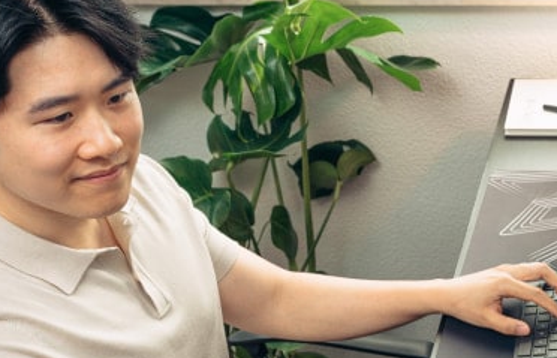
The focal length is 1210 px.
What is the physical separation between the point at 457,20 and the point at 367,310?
81 cm

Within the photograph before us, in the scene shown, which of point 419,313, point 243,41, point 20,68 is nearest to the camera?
point 20,68

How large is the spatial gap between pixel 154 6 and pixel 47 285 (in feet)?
3.69

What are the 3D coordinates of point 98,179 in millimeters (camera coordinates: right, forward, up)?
(-197, 1353, 0)

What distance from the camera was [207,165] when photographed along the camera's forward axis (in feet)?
7.50

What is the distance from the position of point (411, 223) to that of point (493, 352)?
1.07 meters

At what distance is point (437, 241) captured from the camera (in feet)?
8.15

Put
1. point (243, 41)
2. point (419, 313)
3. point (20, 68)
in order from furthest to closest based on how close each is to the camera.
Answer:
point (243, 41), point (419, 313), point (20, 68)

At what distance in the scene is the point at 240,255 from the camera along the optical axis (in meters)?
1.66

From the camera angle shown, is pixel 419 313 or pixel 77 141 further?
pixel 419 313

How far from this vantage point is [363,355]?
8.67ft

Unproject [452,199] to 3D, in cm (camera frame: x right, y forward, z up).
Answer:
(35, 243, -4)

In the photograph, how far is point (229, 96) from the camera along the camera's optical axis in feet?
7.27

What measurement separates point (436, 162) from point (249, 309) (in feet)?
2.76

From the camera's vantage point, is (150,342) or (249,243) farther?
(249,243)

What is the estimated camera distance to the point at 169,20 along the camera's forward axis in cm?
232

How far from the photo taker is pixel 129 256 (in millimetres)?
1466

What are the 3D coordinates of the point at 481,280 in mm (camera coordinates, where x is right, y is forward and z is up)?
(253, 1487, -127)

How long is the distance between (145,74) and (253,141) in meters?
0.23

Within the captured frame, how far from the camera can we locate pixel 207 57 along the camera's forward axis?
2.28m

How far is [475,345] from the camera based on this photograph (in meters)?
1.44

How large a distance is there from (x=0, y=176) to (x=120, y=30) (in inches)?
8.1

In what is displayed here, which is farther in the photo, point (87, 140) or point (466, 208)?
point (466, 208)
